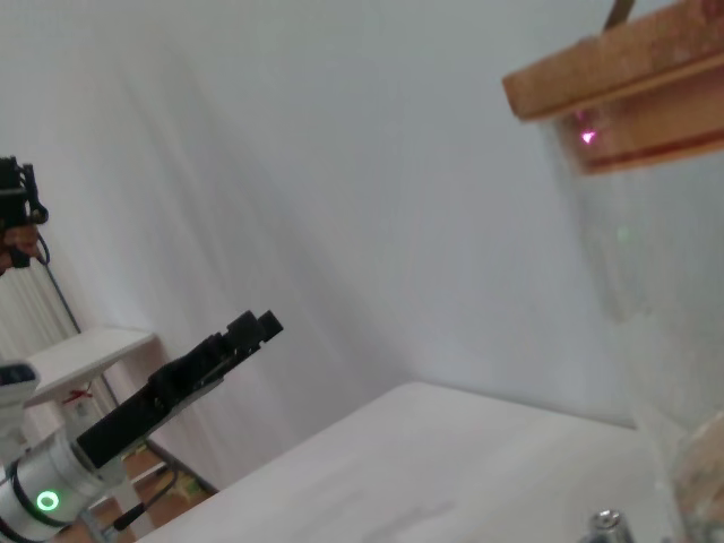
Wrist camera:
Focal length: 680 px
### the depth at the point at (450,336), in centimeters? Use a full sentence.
The point at (450,336) sits 84.2 centimeters from the camera.

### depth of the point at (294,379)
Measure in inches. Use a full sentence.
Seen from the camera, the point at (294,379) lies at a depth of 49.4 inches.

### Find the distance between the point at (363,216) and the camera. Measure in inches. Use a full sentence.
The point at (363,216) is at a depth of 34.6 inches.

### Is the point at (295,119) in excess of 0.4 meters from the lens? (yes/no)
Yes

